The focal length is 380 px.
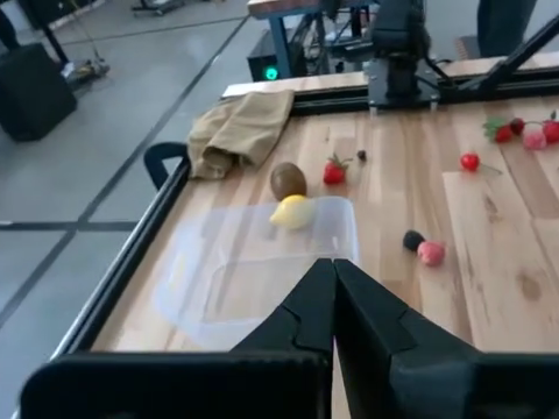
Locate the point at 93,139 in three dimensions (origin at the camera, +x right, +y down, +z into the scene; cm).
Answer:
(-139.8, -53.1, 293.7)

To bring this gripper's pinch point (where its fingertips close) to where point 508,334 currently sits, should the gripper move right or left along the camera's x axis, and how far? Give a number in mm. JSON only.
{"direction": "right", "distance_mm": 198}

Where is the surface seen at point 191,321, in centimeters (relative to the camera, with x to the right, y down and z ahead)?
(-9.7, 12.5, 42.6)

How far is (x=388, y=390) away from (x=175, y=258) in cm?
47.2

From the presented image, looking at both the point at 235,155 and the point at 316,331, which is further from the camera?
the point at 235,155

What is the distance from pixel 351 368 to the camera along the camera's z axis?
8.0cm

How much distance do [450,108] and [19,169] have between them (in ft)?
10.001

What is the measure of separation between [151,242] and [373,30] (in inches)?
19.14

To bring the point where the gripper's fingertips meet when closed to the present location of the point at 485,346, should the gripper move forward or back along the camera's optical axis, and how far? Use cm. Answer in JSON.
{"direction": "forward", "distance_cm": 22.6}

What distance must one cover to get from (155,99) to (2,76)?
3.421 ft

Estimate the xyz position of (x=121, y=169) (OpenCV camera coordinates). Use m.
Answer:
(-1.019, -0.260, 2.513)

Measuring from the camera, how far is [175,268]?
0.492 metres

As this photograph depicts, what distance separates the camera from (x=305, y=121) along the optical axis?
0.721m

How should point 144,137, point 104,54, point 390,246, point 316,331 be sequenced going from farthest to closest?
point 104,54, point 144,137, point 390,246, point 316,331

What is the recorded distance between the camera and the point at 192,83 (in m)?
3.395

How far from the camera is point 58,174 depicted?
2643mm

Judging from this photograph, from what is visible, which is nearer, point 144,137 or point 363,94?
point 363,94

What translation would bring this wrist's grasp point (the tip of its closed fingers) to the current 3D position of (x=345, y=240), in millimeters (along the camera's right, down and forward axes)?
(64, 18, 354)

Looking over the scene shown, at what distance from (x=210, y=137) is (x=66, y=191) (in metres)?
2.152

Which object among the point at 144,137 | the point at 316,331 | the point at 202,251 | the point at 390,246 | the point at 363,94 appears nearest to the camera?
the point at 316,331

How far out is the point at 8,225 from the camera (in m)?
2.279

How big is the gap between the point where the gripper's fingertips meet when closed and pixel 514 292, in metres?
0.346

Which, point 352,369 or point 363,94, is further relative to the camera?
point 363,94

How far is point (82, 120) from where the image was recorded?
325.1cm

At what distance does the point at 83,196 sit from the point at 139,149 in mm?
509

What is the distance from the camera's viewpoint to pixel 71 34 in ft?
15.735

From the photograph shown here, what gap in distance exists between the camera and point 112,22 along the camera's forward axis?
17.556 feet
